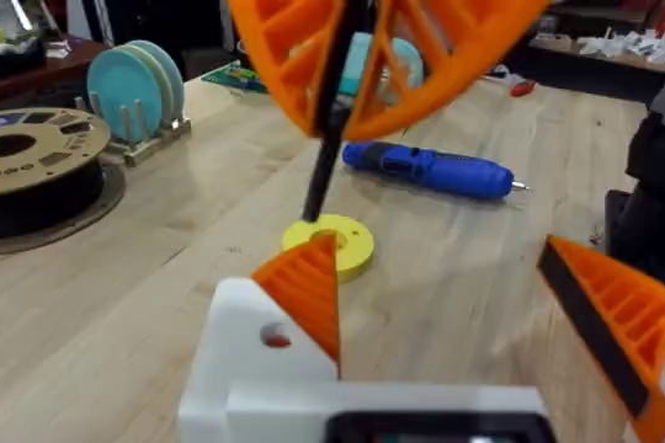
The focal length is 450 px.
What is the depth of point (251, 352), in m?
0.126
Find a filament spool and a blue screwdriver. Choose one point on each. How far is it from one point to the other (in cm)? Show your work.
Filament spool: at (12, 160), depth ~ 43.6 cm
Blue screwdriver: at (431, 170), depth ~ 52.4 cm
Difference across the image ~ 42.6 cm
Depth difference = 52.4 - 43.6 = 8.8 cm
Total distance = sqrt(difference across the image**2 + depth difference**2) = sqrt(42.6**2 + 8.8**2) = 43.5 cm
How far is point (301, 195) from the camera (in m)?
0.525
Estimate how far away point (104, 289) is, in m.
0.392
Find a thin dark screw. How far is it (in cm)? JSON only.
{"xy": [324, 160], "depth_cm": 10.5}
